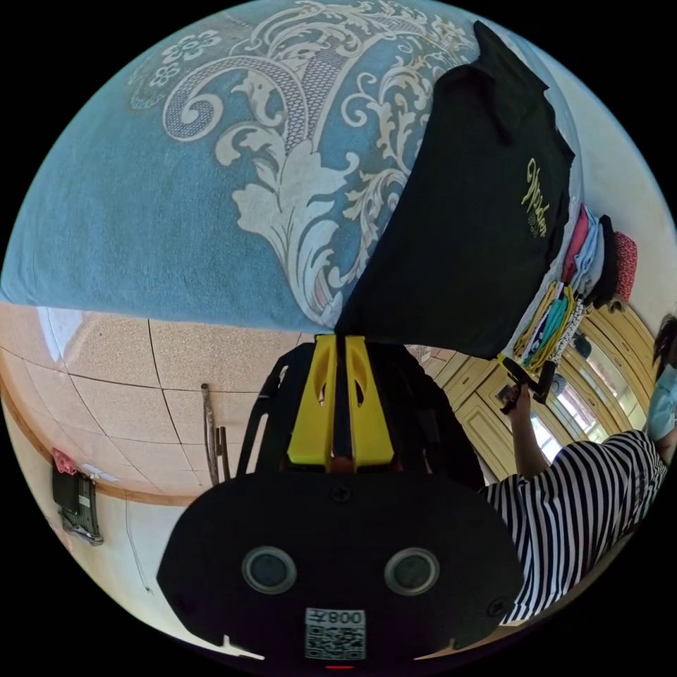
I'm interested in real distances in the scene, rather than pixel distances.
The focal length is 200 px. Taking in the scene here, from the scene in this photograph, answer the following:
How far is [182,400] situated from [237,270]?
1191 millimetres

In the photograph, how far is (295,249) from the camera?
0.126 meters

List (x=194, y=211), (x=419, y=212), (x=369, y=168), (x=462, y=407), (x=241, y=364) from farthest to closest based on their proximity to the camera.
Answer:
(x=462, y=407) > (x=241, y=364) > (x=419, y=212) > (x=369, y=168) > (x=194, y=211)

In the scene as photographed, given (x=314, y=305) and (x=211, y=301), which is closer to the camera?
(x=211, y=301)

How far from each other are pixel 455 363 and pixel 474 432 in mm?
772

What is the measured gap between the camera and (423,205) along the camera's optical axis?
5.48 inches

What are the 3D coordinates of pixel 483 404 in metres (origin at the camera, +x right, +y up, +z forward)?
(1.457, -0.612, 1.645)

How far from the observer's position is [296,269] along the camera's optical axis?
136 millimetres

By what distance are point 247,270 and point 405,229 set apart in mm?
132

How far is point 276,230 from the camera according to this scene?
11.3cm

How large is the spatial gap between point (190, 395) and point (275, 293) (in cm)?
112.5

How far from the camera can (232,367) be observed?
89.3 cm

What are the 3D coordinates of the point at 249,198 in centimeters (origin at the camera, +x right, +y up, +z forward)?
(-5.4, 8.8, 9.2)

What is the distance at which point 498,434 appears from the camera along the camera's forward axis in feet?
4.829

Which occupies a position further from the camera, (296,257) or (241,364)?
(241,364)

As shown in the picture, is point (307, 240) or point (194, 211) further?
point (307, 240)

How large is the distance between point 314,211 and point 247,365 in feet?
3.109

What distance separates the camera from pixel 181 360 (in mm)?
748

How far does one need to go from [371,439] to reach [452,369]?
2192mm

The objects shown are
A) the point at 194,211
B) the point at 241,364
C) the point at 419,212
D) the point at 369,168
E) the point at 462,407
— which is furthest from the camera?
the point at 462,407

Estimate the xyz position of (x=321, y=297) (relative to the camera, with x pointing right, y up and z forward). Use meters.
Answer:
(-0.016, 0.038, 0.159)

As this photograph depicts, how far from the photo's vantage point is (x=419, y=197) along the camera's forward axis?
0.132m

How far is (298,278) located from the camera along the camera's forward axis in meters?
0.141
